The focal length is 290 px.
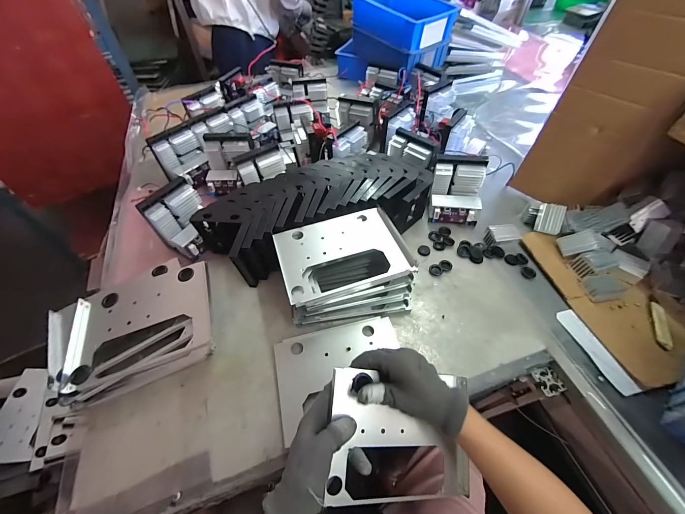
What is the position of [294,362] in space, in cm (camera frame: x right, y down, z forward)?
(-7.4, 16.6, 45.5)

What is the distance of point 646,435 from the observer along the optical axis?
40.2 centimetres

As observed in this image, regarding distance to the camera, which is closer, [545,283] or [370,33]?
[545,283]

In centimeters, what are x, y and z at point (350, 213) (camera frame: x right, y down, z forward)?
(1.5, -8.0, 53.6)

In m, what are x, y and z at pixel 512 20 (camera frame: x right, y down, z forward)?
(0.854, -1.188, 1.460)

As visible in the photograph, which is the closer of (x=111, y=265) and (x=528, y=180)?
(x=111, y=265)

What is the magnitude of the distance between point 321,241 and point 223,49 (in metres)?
1.205

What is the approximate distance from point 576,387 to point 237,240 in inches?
23.24

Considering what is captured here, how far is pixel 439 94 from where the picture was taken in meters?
0.802

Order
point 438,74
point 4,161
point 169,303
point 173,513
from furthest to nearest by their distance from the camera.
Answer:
point 4,161 → point 438,74 → point 169,303 → point 173,513

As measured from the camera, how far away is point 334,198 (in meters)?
0.547

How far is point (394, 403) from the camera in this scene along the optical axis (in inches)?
13.51

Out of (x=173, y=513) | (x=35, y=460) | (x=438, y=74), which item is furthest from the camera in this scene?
(x=438, y=74)

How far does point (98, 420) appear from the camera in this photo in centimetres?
41.5

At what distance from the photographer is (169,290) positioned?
0.463m

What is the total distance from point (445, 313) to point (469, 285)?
81 mm

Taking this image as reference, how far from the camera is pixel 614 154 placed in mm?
528

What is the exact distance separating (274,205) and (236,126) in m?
0.376

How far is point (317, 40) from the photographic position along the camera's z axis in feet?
3.962

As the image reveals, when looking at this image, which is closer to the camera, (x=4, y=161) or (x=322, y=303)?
(x=322, y=303)

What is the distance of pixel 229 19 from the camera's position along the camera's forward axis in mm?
1083

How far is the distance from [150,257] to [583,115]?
914 mm

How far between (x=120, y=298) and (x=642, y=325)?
0.866 m
